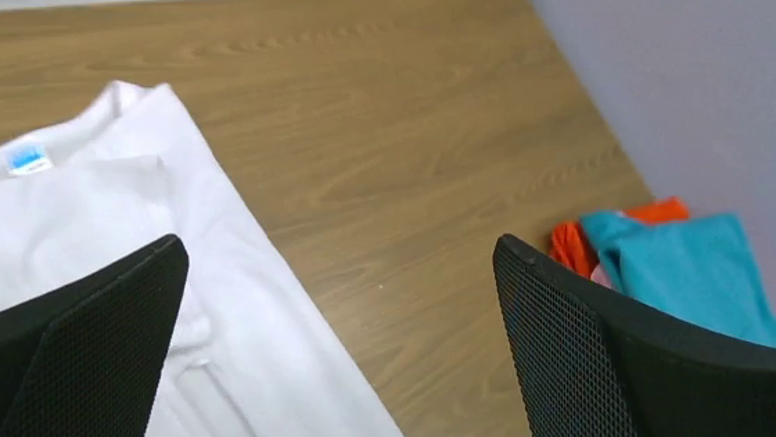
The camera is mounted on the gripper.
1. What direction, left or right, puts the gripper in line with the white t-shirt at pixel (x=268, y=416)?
Left.
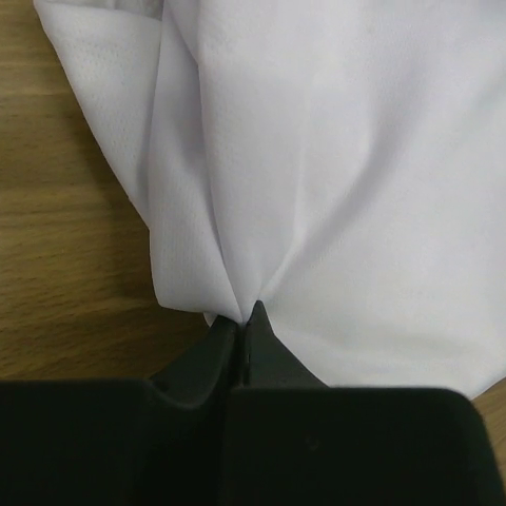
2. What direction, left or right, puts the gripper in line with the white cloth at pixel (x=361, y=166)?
Right.
